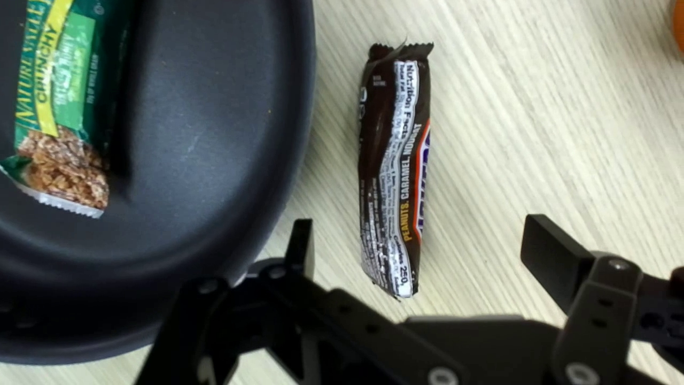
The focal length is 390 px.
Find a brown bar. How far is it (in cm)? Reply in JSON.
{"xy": [394, 170], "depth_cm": 18.6}
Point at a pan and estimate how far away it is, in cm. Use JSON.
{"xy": [214, 118], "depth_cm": 20.6}
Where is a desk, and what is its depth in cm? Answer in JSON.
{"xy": [507, 133], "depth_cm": 19.9}
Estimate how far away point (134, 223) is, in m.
0.224
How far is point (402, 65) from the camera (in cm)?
17.0
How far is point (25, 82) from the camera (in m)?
0.186
